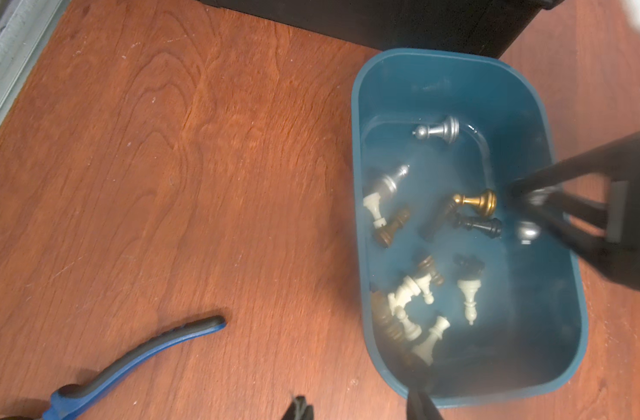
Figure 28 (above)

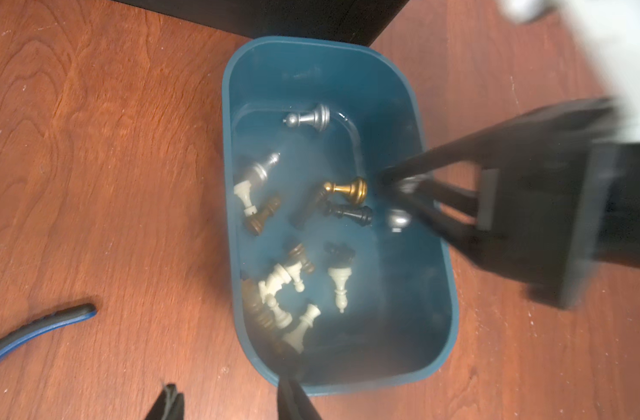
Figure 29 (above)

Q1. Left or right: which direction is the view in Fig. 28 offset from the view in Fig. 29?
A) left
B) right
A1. A) left

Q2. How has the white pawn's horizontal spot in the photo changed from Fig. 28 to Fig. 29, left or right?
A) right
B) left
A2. B) left

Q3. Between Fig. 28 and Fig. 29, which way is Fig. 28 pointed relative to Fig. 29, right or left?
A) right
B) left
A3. B) left

